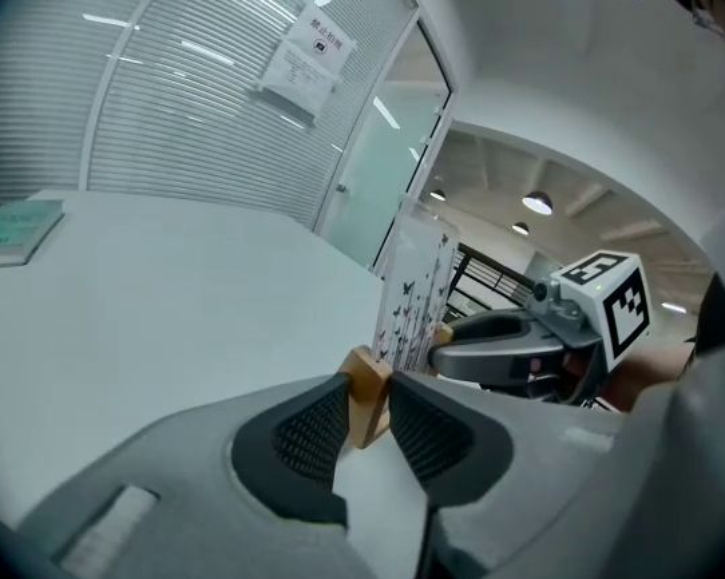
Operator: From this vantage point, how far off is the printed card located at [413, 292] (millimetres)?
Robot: 119 millimetres
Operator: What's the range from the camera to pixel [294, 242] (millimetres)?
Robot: 615 millimetres
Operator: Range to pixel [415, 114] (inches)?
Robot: 59.7 inches
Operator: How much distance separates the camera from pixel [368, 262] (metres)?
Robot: 2.182 metres
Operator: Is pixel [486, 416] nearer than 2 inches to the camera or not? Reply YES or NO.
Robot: NO
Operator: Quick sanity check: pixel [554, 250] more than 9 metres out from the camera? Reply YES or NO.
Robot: NO
